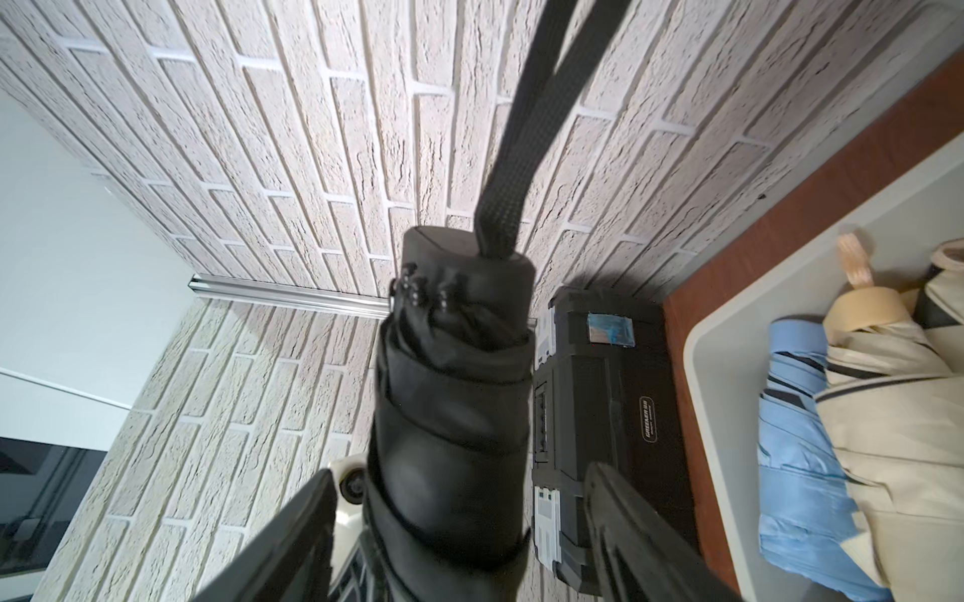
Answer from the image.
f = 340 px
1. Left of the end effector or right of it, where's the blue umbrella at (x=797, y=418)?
Right, judging by the image.
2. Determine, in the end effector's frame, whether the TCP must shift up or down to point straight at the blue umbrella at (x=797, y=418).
It's down in the gripper's frame.
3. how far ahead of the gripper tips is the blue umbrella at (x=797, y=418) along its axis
Close to 4.2 inches.
